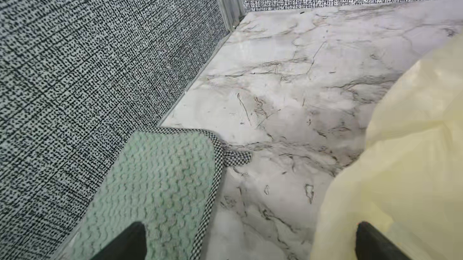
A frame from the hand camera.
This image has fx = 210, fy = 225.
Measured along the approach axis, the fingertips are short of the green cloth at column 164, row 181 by 9.1 cm.
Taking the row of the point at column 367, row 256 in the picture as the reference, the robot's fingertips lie above it.
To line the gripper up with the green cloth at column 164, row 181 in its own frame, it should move 7.7 cm left and 6.0 cm down.
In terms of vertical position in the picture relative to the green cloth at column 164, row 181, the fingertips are further down.
